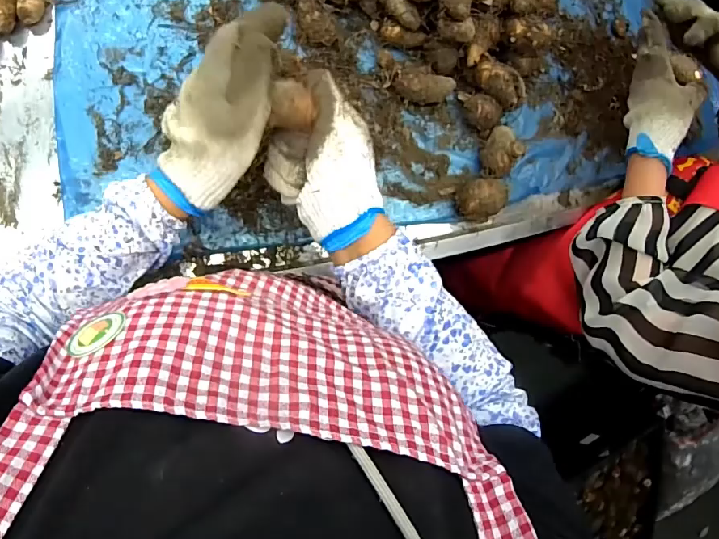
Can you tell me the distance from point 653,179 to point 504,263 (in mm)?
327

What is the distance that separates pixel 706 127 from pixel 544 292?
0.497 metres

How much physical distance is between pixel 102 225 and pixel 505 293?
1.960ft

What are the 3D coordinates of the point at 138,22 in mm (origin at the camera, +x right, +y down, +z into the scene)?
(-243, -275, 468)

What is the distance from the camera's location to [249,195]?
50.6 centimetres

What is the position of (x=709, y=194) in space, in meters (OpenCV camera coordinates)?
(0.392, -0.058, 0.447)

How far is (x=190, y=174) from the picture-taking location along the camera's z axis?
337 mm

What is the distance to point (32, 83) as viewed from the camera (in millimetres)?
440

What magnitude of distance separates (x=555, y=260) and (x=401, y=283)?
360mm

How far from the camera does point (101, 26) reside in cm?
45.7

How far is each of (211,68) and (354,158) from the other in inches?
4.83

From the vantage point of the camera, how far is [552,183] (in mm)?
616

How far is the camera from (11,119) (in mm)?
435

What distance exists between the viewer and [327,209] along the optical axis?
1.216 ft

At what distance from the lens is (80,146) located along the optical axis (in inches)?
18.09

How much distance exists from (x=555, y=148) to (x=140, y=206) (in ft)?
1.705

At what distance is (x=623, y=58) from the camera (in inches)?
24.94

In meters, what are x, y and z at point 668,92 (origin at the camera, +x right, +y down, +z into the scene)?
(0.343, -0.166, 0.438)
